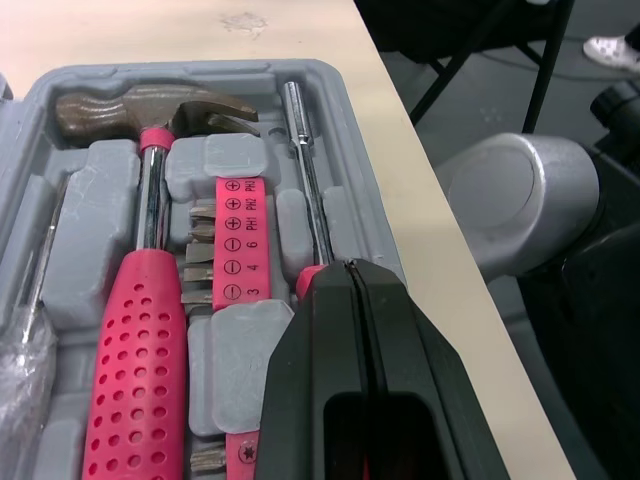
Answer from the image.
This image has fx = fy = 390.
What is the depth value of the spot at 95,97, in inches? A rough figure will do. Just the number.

6

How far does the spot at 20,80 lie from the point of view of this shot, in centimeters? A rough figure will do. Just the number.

17

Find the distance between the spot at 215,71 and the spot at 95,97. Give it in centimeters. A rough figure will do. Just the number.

5

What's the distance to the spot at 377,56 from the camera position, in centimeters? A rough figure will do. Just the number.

20

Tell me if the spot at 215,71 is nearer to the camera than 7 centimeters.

no

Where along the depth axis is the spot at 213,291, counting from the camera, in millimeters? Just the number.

105

